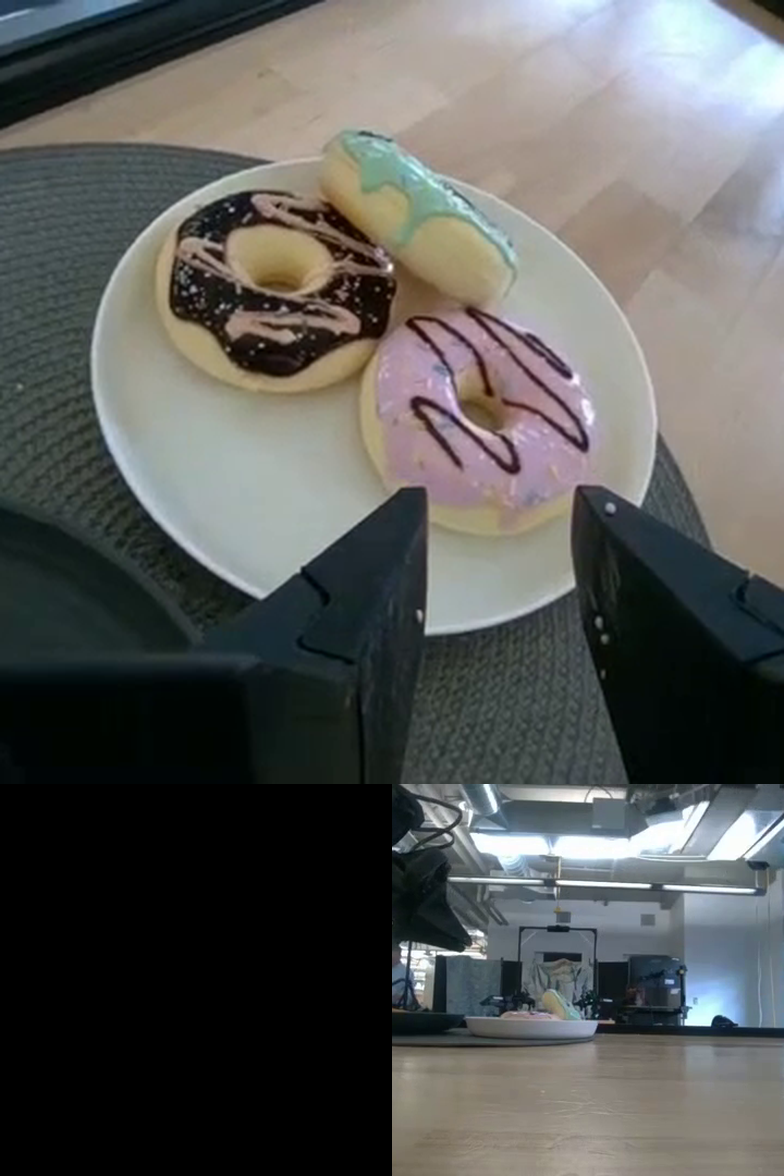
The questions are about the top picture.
Operator: Calculate the tool-frame translation, excluding approach, that aligns the gripper with the green-iced long donut at column 421, row 216.
[A] 0.6 inches to the left and 1.3 inches up
[B] 0.6 inches to the left and 1.3 inches down
Robot: [A]
Operator: Estimate depth: the round white plate at column 225, row 491.
[A] 1.8 inches
[B] 0.9 inches
[C] 3.9 inches
[D] 8.4 inches
Robot: [D]
Operator: How far forward, along the gripper's axis, is the green-iced long donut at column 421, row 216 from the tips of the jaws?
[A] 35.7 inches
[B] 5.2 inches
[C] 9.9 inches
[D] 18.8 inches
Robot: [B]
